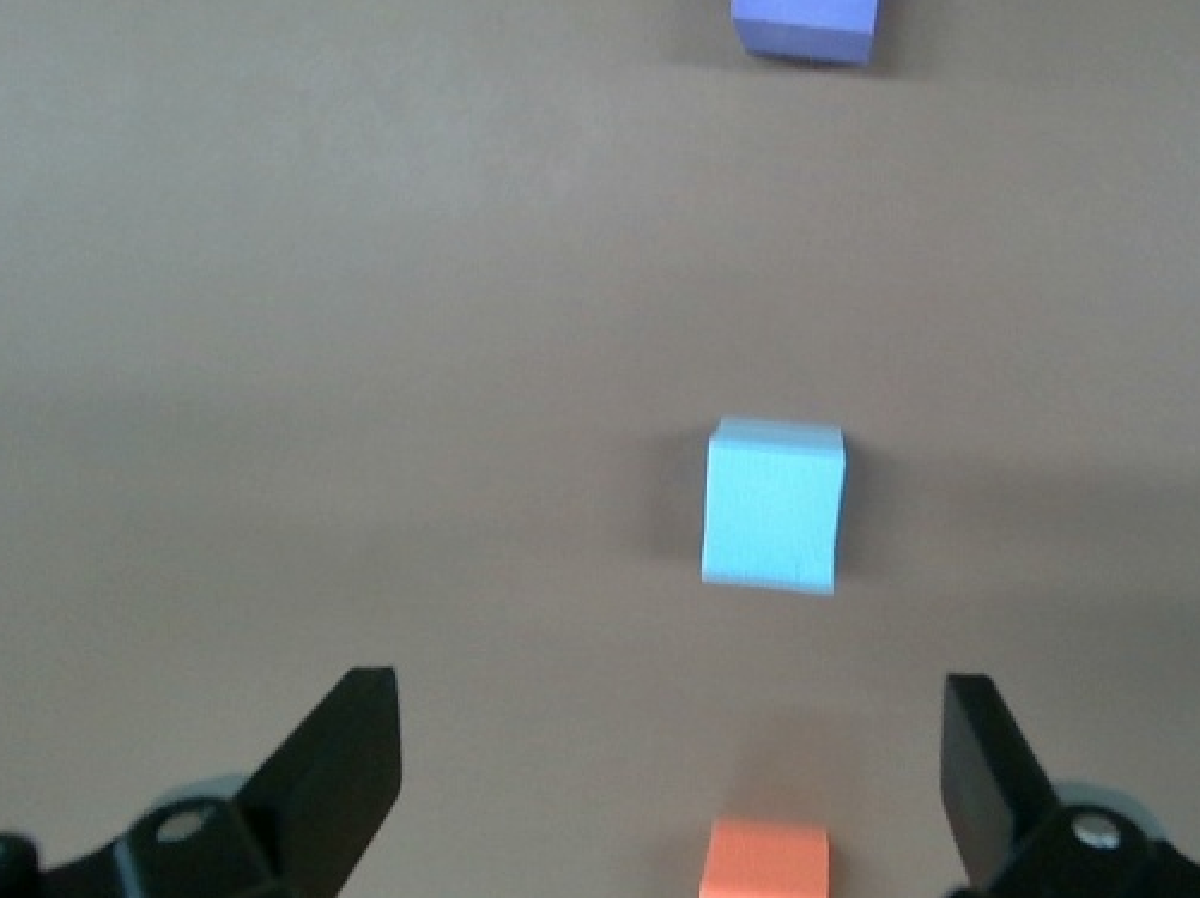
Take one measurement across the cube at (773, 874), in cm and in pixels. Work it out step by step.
Physical size: about 6.0 cm
Edge pixels: (705, 874), (827, 874)
Size in pixels = 827 - 705 = 122 px
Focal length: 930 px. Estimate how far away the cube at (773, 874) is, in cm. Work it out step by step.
Distance = focal length * physical size / size in pixels = 930 * 6.0 / 122 = 45.7 cm
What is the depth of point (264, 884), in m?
0.100
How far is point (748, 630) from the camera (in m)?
0.472
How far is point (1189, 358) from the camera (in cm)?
44.0
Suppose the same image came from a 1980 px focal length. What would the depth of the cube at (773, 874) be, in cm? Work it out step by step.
Distance = focal length * physical size / size in pixels = 1980 * 6.0 / 122 = 97.4 cm
